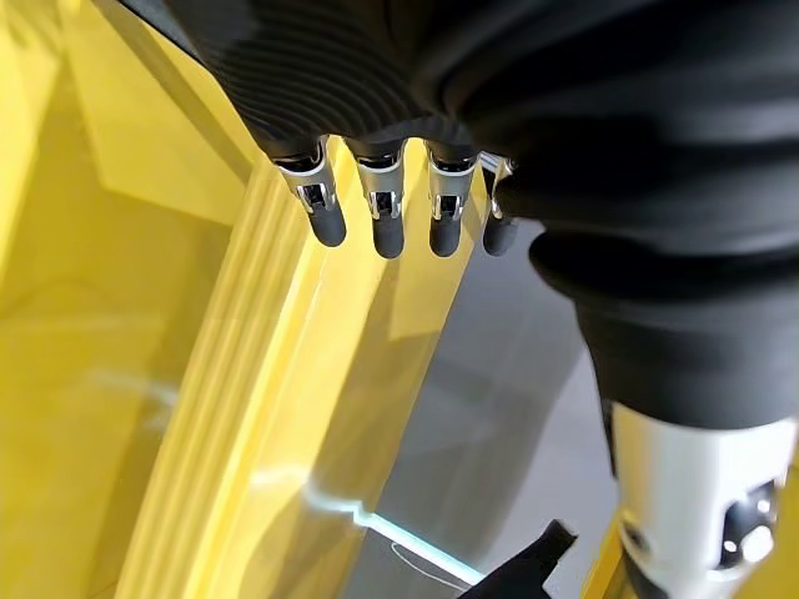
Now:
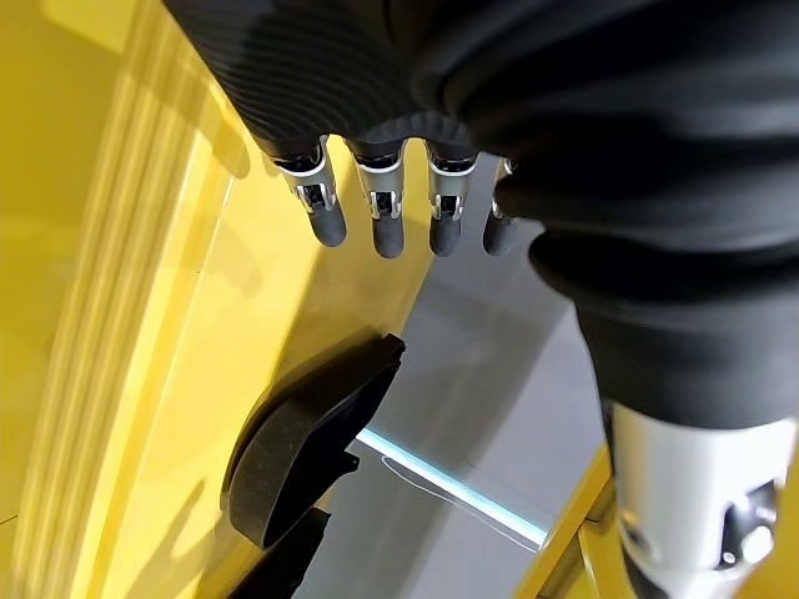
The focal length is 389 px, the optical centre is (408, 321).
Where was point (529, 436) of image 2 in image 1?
[541, 514]
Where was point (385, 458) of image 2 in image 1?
[395, 545]
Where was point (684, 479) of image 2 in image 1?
on the gripper
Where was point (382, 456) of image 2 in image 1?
[392, 543]
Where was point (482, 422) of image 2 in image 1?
[492, 501]
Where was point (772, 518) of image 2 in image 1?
on the gripper
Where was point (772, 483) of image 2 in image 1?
on the gripper
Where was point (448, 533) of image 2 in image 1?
out of view
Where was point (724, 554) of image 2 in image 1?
on the gripper
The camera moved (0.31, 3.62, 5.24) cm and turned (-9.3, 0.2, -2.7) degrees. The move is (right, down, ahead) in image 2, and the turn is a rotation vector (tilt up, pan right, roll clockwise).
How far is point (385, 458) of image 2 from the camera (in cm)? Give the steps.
Match in image 1: (395, 545)
Lens distortion: small
Corrected for the turn = (395, 545) rotated by (9.3, -0.2, 2.7) degrees = (386, 467)
Disparity in y = 467 − 458 = 9 px, too small to triangulate
Depth ≈ 89.0 cm
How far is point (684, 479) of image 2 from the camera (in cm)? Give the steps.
Match in image 1: it moves with the camera, so can't triangulate
Depth ≈ 6.4 cm
